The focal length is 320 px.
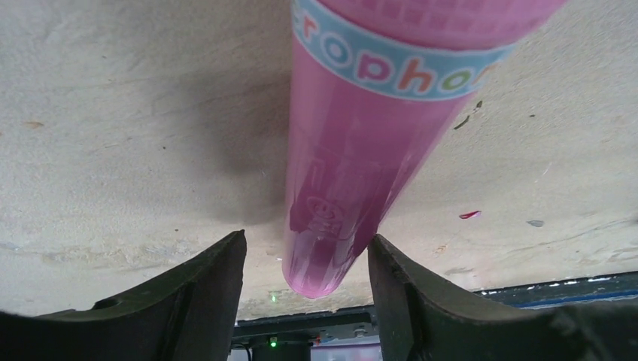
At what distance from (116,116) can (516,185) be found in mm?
157

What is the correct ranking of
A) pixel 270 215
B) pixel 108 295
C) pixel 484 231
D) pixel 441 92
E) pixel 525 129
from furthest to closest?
pixel 108 295 > pixel 484 231 > pixel 270 215 > pixel 525 129 > pixel 441 92

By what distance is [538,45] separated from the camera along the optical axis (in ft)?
0.277

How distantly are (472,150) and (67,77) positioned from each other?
0.129 metres

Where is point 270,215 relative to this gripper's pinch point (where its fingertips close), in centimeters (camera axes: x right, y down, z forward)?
(-1.7, -0.9, 0.4)

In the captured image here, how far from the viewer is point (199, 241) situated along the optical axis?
0.556 feet

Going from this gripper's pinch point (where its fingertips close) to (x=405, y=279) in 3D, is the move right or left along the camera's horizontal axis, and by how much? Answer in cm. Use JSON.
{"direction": "right", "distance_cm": 3.0}

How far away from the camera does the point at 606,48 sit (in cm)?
8.7

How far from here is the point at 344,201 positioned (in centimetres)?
9.9

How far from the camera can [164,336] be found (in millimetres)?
68

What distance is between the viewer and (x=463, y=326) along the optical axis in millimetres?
51

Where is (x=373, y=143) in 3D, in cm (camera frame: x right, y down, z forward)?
(1.2, -0.9, 7.7)

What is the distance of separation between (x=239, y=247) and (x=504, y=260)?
0.194 metres

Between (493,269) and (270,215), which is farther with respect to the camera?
(493,269)

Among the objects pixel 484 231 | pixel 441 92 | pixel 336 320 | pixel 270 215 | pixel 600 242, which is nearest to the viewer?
pixel 441 92

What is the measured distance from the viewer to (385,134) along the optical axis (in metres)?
0.074

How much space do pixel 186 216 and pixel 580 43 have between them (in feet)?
0.506

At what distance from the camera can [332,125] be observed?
0.246 feet

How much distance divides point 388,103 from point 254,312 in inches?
11.43

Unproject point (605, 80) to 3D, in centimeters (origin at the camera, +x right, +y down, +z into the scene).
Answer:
(8.4, -3.1, 9.6)

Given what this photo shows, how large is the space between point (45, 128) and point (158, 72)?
45 millimetres

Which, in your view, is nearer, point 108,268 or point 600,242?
point 108,268

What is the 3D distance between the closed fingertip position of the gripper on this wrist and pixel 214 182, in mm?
48

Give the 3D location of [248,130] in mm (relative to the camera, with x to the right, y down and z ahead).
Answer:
(-24, -17, 104)

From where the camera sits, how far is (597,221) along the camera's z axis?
0.606 ft

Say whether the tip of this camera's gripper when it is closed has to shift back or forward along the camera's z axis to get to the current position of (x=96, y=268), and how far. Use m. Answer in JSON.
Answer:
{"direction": "forward", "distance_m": 0.045}

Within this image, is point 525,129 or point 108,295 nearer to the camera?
point 525,129
